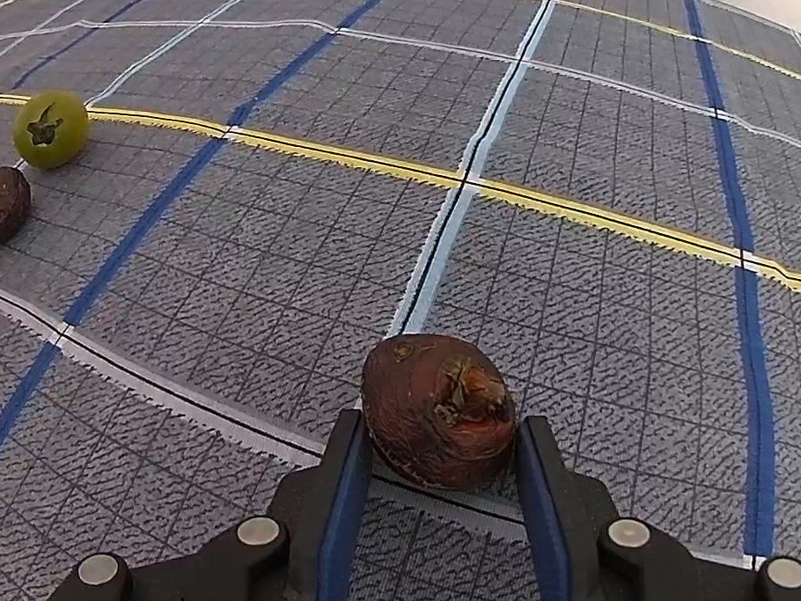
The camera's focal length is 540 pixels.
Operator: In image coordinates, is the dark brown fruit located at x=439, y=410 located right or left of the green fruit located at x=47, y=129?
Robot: right
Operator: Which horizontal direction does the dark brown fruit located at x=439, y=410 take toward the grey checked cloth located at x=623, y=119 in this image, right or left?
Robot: right
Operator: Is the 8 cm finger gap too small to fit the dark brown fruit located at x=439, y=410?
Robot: no
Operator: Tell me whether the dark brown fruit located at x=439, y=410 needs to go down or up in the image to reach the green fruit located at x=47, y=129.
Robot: up
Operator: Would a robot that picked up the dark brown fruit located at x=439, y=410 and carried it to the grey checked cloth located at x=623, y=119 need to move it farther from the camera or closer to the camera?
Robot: farther
